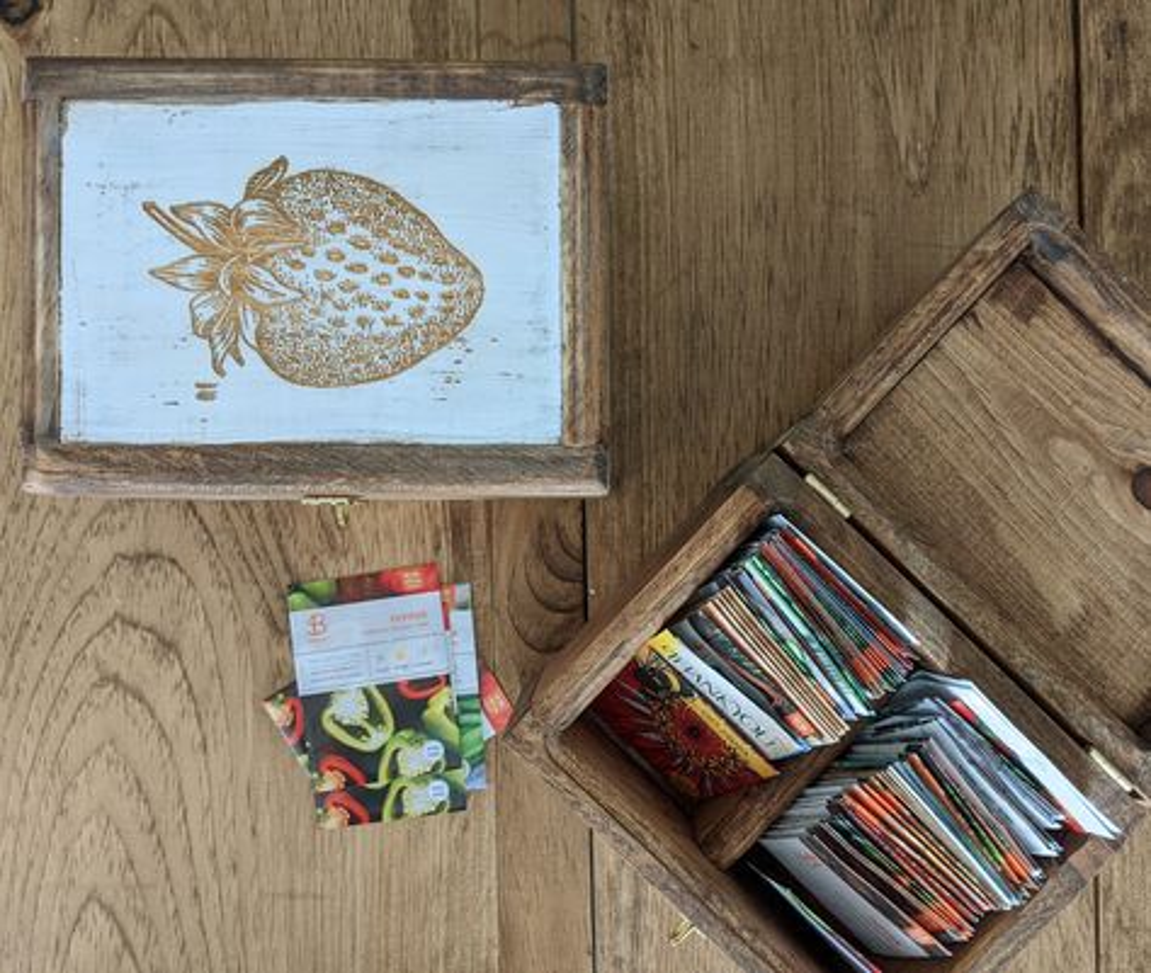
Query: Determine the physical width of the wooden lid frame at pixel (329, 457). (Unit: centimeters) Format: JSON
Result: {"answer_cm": 24.9}
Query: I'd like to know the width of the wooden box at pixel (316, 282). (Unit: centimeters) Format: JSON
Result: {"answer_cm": 25.0}
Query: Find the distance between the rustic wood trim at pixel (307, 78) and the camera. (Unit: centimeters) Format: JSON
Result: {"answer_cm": 92.7}
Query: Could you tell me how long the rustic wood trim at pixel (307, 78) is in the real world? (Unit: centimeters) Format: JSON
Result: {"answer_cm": 25.5}
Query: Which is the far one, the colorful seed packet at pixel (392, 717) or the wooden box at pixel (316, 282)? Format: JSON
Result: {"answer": "colorful seed packet"}
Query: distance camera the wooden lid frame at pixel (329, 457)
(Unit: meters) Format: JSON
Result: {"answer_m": 0.915}
